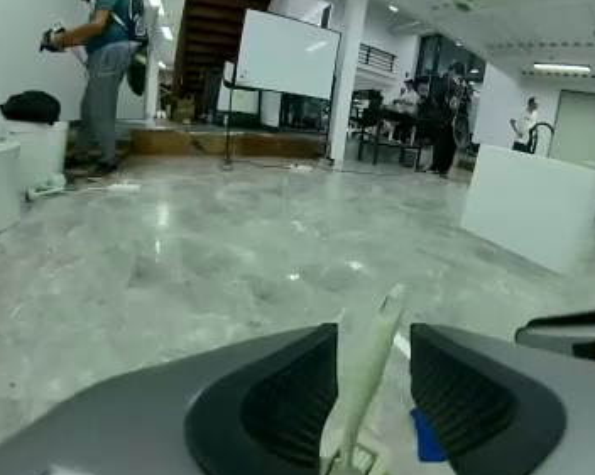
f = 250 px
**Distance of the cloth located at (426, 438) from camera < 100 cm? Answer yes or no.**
yes

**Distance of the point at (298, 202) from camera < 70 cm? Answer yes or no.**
no

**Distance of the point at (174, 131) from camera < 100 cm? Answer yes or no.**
no

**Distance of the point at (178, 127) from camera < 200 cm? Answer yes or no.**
no

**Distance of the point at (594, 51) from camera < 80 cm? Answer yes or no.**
no

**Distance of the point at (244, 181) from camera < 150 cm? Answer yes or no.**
no

